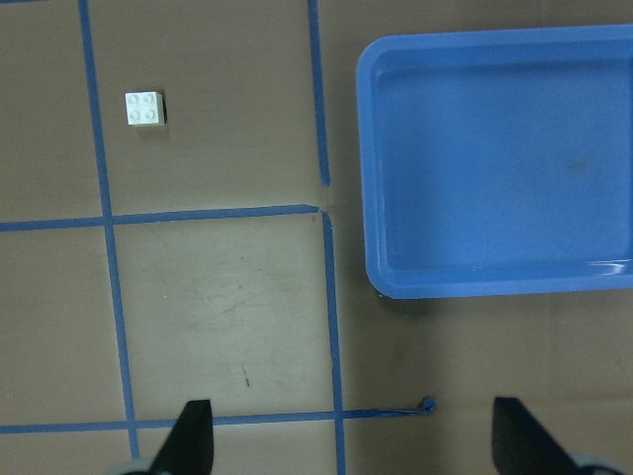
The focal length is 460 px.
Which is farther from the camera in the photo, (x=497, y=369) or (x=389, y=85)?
(x=497, y=369)

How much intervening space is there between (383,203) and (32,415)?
478mm

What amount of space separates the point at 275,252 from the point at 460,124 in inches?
9.56

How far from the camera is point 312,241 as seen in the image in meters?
0.507

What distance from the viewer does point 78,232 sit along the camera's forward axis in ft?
1.671

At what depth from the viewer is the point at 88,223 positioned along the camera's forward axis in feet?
1.668

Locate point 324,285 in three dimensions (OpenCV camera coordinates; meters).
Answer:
(0.005, 0.055, 0.512)

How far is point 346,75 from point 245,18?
12.1 cm

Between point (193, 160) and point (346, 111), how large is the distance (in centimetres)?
17.4

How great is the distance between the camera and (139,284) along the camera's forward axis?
1.692ft

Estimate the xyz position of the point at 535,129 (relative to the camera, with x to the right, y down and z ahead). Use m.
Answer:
(0.229, -0.115, 0.487)

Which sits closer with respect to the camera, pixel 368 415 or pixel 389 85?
pixel 389 85

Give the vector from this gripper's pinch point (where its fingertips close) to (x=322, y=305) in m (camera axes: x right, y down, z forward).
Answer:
(-0.009, 0.019, 0.355)

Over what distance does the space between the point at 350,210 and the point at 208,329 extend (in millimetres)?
210

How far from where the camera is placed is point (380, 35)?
0.479m

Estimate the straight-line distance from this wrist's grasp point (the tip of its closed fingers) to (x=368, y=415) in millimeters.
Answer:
401

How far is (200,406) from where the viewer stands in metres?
0.139

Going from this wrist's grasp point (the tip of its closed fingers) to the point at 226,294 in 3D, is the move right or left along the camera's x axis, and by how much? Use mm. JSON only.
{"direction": "left", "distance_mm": 119}

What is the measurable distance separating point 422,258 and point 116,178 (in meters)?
0.348

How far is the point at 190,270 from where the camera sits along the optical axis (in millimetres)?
513

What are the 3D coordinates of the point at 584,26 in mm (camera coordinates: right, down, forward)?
(274, -220, 475)

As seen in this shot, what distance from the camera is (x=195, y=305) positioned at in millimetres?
518

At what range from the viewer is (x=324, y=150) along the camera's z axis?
495 mm

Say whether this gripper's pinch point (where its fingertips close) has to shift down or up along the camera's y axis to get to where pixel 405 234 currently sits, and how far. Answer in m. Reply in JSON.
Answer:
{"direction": "up", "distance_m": 0.061}
